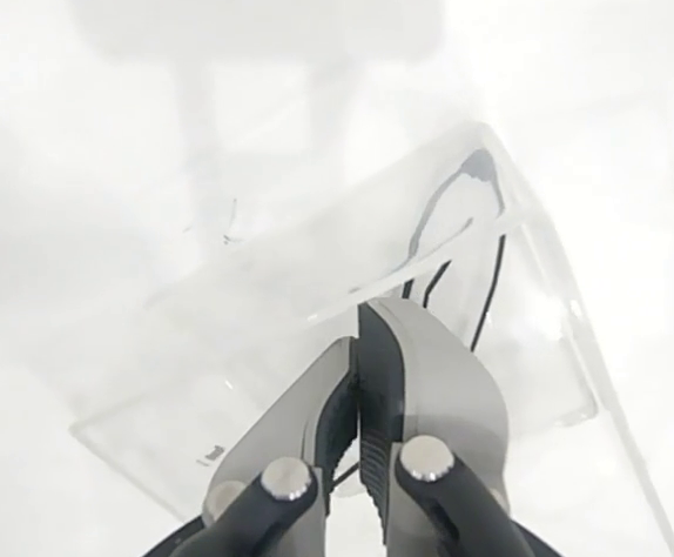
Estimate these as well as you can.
Depth to pixel (154,222), please. Round it. 12 cm
How far off is pixel (85,175) from whoever took this picture? Round it. 12 cm
how far pixel (530,472) from pixel (425,61)
Round it. 12 cm
So how far away from us is pixel (425,61) in this picture? Round it. 10 cm
Depth reading at pixel (530,472)? Round it. 15 cm
